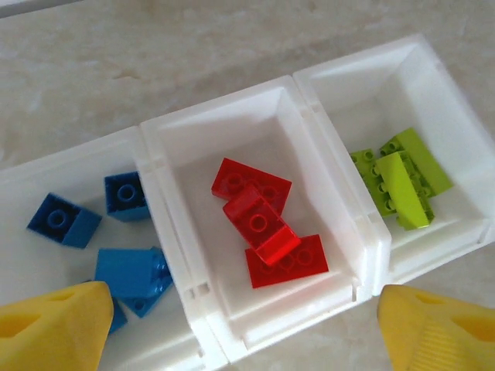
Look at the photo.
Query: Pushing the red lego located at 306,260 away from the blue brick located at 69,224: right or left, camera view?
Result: right
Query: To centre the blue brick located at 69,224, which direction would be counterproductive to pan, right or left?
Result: right
